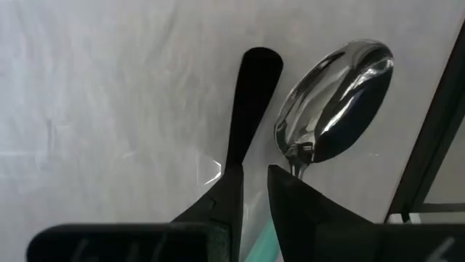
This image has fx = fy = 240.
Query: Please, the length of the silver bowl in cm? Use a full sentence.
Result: In real life, the silver bowl is about 6 cm long.
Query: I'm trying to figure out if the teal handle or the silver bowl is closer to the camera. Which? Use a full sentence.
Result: Of the teal handle and the silver bowl, the camera is closer to the silver bowl.
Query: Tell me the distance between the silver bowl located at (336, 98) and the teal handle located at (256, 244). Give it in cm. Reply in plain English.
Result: Straight-line distance, the silver bowl to the teal handle: 9 cm.
